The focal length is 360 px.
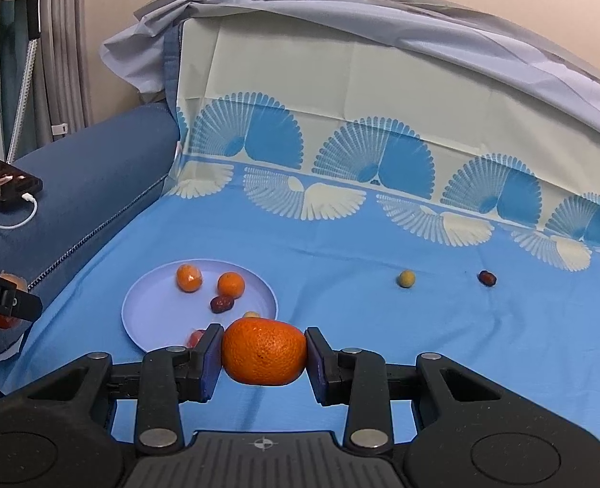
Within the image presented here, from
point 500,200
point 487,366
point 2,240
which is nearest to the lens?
point 2,240

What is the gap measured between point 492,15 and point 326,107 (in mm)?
510

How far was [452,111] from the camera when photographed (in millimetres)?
703

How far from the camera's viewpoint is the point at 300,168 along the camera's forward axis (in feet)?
2.611

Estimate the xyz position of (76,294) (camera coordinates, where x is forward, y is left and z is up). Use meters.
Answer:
(0.428, 0.312, -0.071)

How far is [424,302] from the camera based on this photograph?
511 mm

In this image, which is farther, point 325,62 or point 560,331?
point 325,62

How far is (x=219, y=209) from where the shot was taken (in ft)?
2.284

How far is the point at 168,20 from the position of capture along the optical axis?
696mm

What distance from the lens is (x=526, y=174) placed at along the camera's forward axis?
71.3 cm

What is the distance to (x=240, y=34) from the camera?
0.704m

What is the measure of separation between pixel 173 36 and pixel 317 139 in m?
0.435

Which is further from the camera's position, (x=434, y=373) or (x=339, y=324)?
(x=339, y=324)

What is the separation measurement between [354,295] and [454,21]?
645mm

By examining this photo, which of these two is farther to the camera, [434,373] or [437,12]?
[437,12]

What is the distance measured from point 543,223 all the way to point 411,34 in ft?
1.784

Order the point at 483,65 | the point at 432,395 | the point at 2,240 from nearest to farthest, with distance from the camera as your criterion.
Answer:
the point at 432,395, the point at 2,240, the point at 483,65

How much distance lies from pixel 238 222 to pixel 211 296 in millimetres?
218

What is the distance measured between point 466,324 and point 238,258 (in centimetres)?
36.7

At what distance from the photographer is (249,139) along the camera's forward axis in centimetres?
77.8

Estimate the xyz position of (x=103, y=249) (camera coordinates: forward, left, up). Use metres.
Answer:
(0.510, 0.313, -0.007)

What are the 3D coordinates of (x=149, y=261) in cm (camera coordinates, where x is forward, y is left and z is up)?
(53.1, 23.8, -2.6)

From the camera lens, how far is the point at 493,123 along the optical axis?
0.693m
